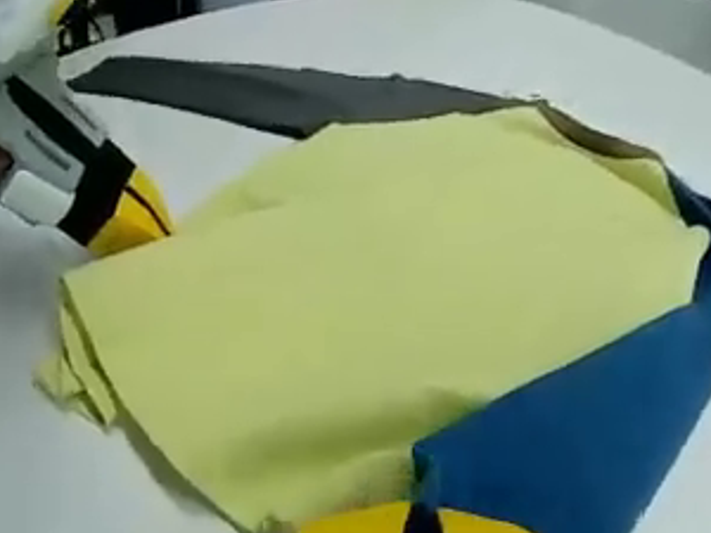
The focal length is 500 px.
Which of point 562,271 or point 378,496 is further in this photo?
point 562,271

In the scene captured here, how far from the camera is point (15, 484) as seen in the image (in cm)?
14.9

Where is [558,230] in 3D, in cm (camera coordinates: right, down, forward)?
(11.6, -2.1, 27.1)

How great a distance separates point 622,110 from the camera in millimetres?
475

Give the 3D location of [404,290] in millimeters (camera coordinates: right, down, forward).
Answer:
(22, 11, 222)

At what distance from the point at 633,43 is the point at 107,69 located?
0.90 metres

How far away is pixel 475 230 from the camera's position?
262 millimetres

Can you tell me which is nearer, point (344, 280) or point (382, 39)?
point (344, 280)

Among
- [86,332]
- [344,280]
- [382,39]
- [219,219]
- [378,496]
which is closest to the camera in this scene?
[378,496]

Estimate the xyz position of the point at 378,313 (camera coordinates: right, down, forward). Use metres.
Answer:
(0.009, 0.020, 0.208)

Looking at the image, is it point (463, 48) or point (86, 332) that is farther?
point (463, 48)

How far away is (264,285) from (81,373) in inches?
3.39

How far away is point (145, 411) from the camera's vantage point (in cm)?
15.8

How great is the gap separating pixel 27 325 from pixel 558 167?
0.34 metres

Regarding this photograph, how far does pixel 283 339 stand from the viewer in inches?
7.44

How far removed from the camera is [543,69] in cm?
54.2

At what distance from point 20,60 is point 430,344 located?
8.24 inches

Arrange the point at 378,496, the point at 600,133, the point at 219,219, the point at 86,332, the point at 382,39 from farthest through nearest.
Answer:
the point at 382,39, the point at 600,133, the point at 219,219, the point at 86,332, the point at 378,496

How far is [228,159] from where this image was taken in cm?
32.7

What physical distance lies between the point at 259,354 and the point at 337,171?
0.508ft

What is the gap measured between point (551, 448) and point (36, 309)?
0.24 metres

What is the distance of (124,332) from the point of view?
17.8 centimetres

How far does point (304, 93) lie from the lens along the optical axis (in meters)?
0.41
